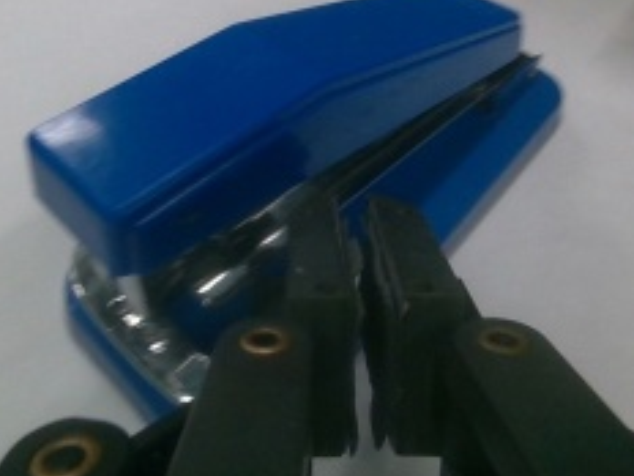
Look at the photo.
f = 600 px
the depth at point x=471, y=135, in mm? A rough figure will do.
Estimated at 146 millimeters.
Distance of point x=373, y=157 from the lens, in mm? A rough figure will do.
107 millimeters from the camera.
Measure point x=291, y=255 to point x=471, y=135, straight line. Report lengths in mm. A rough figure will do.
Around 80 millimeters, point to point.
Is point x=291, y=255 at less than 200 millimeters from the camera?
Yes
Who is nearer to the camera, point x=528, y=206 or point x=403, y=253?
Pretty sure it's point x=403, y=253.
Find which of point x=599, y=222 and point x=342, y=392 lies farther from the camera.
Point x=599, y=222, it's more distant.
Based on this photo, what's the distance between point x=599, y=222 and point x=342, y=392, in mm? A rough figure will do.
I get 100 millimeters.
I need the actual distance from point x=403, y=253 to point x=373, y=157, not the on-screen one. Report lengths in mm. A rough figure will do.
Looks like 28 millimeters.
